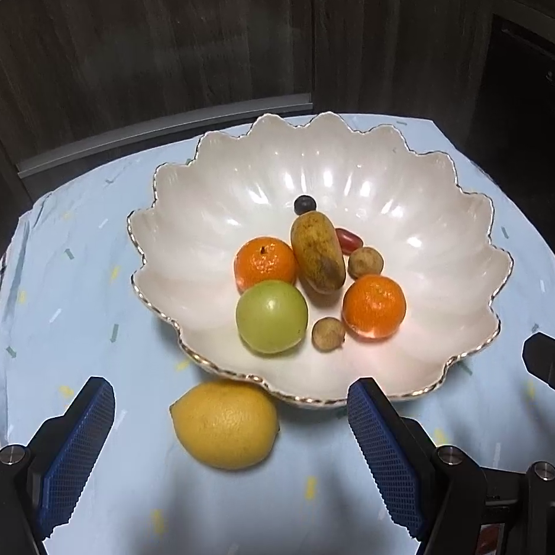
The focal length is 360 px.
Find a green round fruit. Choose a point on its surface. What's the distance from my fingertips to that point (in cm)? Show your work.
Where the fingertips would meet: pixel (230, 382), depth ~ 13.1 cm
Green round fruit: pixel (272, 309), depth ~ 22.2 cm
Ahead = object depth - fingertip depth = 22.2 - 13.1 = 9.1 cm
Right of the fingertips ~ 2.6 cm
Down from the fingertips ~ -2.1 cm
Straight-line distance = sqrt(ahead**2 + right**2 + down**2) = sqrt(9.1**2 + 2.6**2 + (-2.1)**2) = 9.7 cm
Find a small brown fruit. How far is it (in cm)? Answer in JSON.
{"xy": [364, 261], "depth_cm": 26.4}
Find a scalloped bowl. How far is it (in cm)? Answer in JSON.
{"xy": [404, 200], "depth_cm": 30.5}
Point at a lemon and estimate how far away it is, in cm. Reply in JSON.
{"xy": [226, 422], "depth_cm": 18.3}
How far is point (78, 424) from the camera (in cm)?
8.3
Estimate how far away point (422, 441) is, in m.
0.08
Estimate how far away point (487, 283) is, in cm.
21.2
